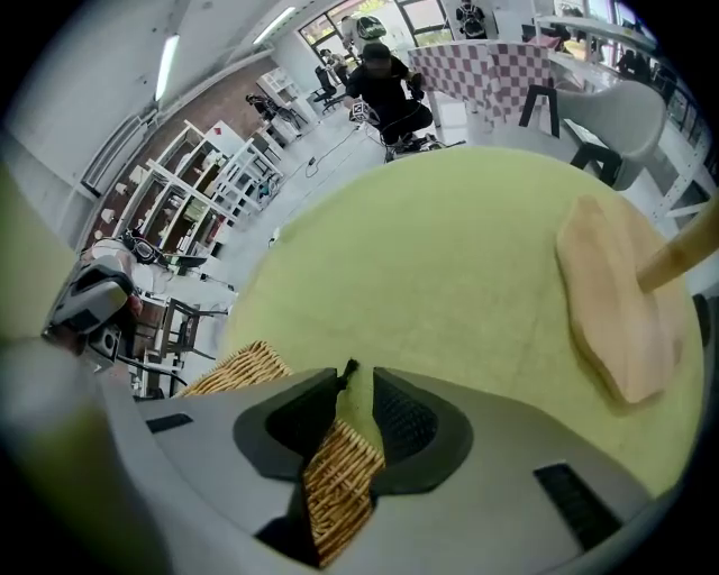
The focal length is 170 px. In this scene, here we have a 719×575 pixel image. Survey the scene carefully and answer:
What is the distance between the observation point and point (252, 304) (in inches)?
7.93

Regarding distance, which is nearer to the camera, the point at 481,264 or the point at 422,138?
the point at 481,264

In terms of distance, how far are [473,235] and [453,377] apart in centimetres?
10.6

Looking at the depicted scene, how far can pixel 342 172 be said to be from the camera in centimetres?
162.4

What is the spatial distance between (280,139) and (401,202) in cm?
511.4

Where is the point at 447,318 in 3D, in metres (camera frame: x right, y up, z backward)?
(0.060, -0.022, -0.103)

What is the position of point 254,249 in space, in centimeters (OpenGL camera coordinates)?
(-126.1, 43.5, -190.9)

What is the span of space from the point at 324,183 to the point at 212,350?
94.42 inches

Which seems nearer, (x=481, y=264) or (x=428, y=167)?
(x=481, y=264)

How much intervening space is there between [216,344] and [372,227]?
7.904 ft

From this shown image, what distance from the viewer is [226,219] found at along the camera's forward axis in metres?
2.65

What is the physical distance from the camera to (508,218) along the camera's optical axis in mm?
99

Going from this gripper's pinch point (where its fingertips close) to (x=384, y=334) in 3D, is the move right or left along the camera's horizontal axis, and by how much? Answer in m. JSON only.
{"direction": "right", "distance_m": 0.028}

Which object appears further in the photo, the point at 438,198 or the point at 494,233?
the point at 438,198

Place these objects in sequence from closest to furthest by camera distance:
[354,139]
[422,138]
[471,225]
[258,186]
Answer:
1. [471,225]
2. [422,138]
3. [354,139]
4. [258,186]

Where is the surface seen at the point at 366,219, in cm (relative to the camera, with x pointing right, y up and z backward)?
(1.0, 5.9, -14.8)

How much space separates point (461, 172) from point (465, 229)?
6.0 cm

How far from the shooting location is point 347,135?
1974mm

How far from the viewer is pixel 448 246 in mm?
128

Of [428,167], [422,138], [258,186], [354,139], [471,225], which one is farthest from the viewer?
[258,186]

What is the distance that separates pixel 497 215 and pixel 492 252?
3.4 cm

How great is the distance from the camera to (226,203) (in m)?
2.66

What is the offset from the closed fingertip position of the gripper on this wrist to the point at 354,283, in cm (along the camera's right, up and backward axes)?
(0.5, 5.4, -3.4)

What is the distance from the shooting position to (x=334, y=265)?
0.15 meters

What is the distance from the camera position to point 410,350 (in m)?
0.11

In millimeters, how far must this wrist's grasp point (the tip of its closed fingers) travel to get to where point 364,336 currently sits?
31
